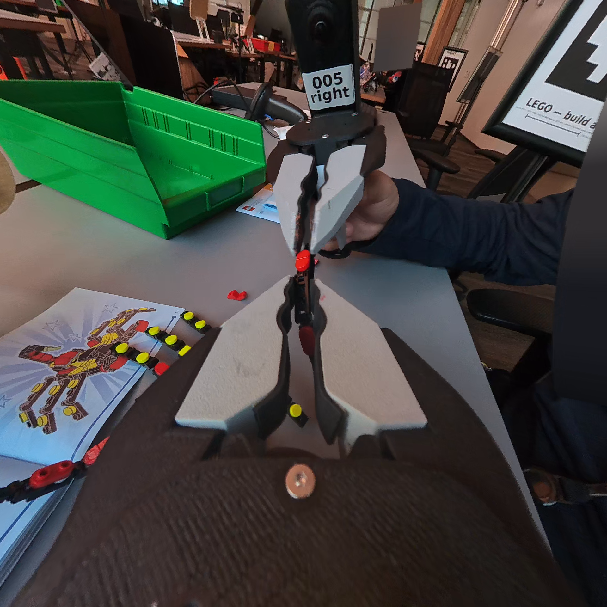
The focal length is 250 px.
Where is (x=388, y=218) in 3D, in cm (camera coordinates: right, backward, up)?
(9.0, -27.2, 9.1)

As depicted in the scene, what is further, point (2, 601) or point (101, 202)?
point (101, 202)

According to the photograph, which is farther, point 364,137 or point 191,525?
point 364,137

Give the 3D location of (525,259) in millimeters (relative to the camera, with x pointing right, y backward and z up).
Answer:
(294, -336, 58)

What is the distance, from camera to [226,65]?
10.300 feet

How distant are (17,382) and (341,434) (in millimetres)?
212

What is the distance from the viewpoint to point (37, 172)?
33.3 centimetres

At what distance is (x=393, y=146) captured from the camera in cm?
78.5

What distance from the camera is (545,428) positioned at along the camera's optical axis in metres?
0.254

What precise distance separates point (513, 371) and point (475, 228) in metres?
0.351

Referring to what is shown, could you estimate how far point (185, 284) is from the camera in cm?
26.1

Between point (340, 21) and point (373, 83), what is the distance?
2.931 metres

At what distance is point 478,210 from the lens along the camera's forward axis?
1.070 feet

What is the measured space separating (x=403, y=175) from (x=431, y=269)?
345mm

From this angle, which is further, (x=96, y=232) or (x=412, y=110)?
(x=412, y=110)

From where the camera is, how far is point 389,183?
0.247m

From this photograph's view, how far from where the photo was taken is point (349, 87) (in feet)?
0.665
